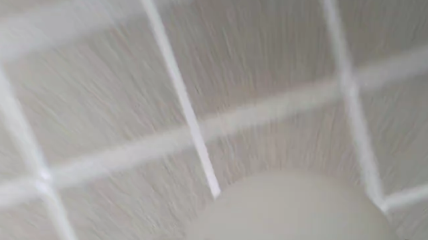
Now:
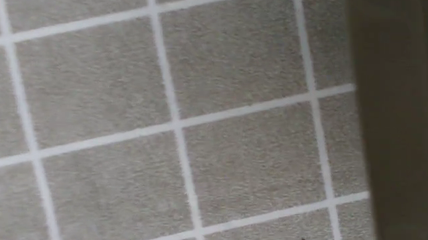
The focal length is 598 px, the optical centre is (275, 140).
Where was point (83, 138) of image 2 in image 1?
out of view
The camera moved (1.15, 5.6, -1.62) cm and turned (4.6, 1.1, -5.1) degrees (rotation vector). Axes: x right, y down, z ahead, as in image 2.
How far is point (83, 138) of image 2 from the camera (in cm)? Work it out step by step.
Match in image 1: out of view, so can't triangulate
Depth ≈ 20.4 cm
